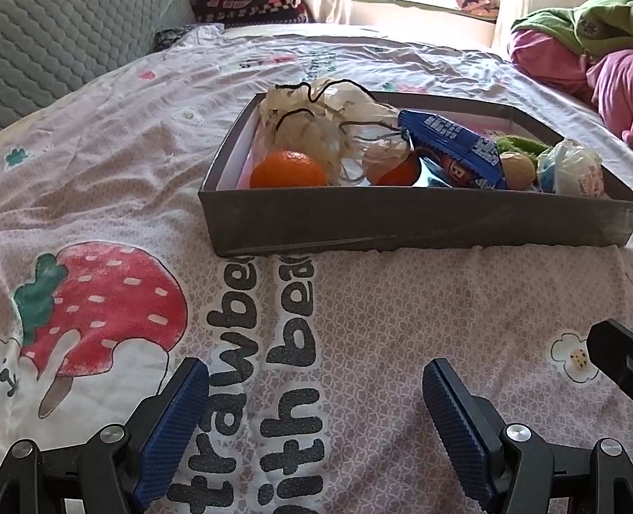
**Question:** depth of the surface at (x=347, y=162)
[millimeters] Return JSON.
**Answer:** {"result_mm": 192}

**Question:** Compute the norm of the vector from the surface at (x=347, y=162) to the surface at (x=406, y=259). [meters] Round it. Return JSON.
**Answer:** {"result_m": 0.06}

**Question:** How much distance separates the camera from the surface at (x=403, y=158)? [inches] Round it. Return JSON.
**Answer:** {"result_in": 7}

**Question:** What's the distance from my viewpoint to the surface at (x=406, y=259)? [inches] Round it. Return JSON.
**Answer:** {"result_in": 7}

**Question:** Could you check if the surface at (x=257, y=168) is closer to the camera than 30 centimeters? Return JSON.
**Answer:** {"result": true}

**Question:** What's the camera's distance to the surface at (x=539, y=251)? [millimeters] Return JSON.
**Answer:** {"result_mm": 176}

